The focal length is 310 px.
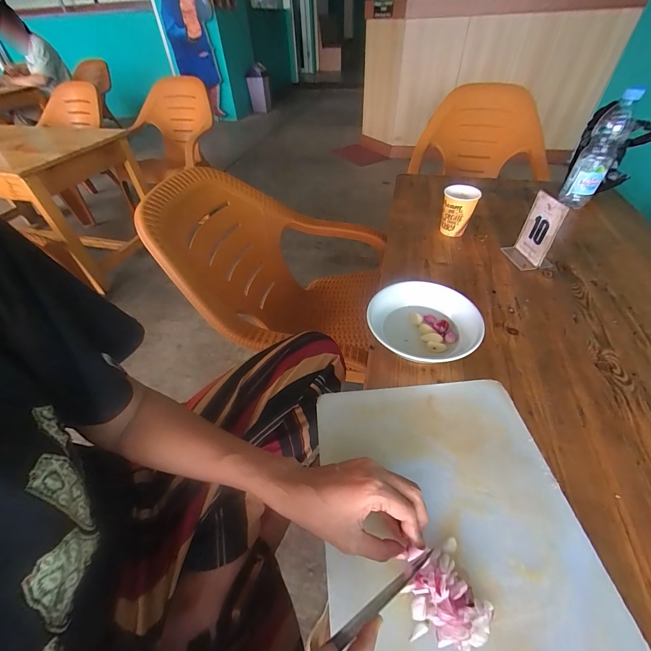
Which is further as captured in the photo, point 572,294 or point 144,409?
point 572,294

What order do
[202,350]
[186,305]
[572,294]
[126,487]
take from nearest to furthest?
[126,487] → [572,294] → [202,350] → [186,305]

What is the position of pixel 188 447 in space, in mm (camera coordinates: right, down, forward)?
(-141, 125, 316)

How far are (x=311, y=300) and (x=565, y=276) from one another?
0.718 meters

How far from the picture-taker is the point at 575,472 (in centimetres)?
34.5

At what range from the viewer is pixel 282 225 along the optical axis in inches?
40.28

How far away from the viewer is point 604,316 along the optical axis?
501 millimetres

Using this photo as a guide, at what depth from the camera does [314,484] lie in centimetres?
28.5

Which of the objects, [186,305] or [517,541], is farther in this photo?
[186,305]

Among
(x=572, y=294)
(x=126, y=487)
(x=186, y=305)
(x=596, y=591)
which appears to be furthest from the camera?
(x=186, y=305)

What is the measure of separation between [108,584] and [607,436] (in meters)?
0.554

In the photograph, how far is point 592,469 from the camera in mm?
345

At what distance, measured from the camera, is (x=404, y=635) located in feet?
0.833

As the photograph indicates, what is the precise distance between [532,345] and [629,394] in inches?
4.69

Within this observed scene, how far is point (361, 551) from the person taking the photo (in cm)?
27.1

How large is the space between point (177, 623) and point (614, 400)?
1.929 feet

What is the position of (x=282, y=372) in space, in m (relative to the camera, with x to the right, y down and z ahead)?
(-0.064, 0.069, 0.450)

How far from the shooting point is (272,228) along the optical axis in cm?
100.7

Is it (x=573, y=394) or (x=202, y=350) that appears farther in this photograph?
(x=202, y=350)

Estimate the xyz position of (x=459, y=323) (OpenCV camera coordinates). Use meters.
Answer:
(0.200, -0.003, 0.462)

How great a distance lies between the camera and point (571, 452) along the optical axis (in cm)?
35.9

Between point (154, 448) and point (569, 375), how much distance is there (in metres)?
0.525

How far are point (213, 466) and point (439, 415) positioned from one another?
266 millimetres
